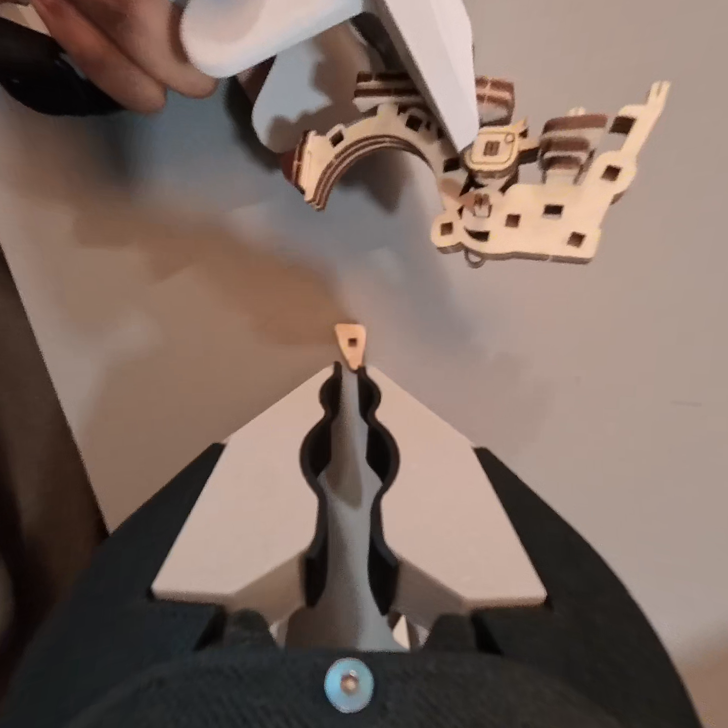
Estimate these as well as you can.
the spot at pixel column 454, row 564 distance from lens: 7 centimetres
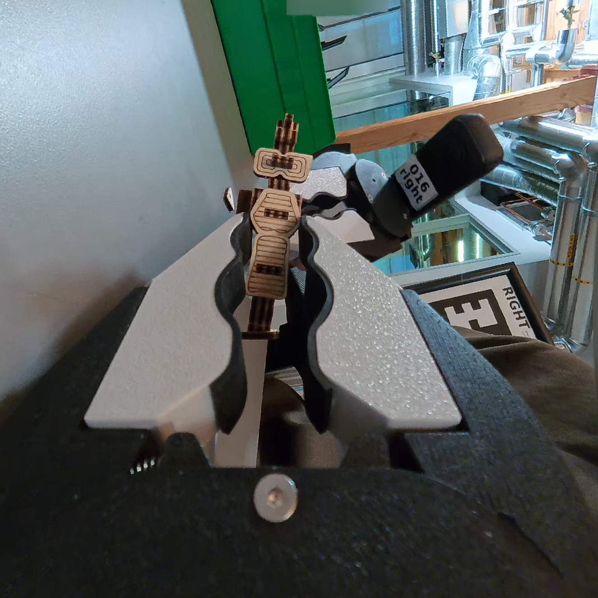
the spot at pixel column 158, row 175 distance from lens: 16 centimetres
